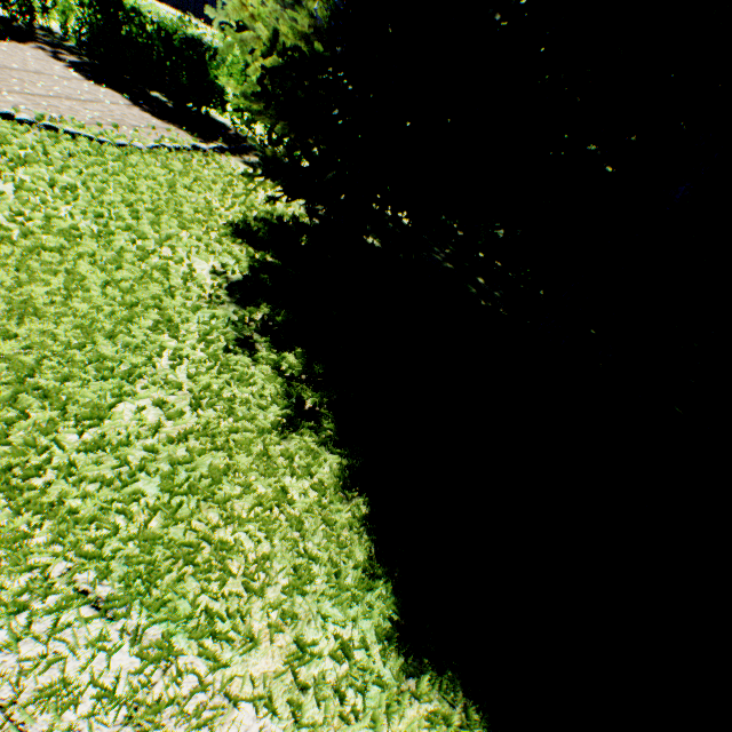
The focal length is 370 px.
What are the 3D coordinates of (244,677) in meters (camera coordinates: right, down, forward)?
(-0.64, 1.64, 1.92)

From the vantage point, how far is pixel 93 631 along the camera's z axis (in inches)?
73.5

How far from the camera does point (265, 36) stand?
3.95m

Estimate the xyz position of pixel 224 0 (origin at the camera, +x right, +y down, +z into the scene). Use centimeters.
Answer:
(-177, -457, 458)

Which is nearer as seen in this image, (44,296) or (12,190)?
(44,296)

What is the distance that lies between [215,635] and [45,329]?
277cm

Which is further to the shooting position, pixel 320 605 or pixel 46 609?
pixel 320 605

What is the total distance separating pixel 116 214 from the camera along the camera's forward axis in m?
4.77

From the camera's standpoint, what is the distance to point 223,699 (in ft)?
6.08

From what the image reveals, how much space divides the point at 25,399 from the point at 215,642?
2104mm

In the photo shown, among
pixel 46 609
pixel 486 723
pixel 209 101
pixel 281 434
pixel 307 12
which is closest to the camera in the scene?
pixel 46 609

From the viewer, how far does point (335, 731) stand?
6.07 feet

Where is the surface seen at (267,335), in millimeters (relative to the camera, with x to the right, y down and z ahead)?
(-1081, -331, 4000)

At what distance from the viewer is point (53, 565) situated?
78.9 inches

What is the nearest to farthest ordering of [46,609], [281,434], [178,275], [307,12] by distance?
[46,609] → [281,434] → [178,275] → [307,12]

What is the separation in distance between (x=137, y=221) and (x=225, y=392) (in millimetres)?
3196

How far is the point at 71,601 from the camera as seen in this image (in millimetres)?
1925

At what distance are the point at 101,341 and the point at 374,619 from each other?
309cm

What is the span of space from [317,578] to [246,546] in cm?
51

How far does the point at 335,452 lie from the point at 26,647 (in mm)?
2052

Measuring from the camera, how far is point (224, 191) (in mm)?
6453

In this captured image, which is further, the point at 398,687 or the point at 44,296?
the point at 44,296

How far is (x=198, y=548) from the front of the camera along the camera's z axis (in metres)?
2.27
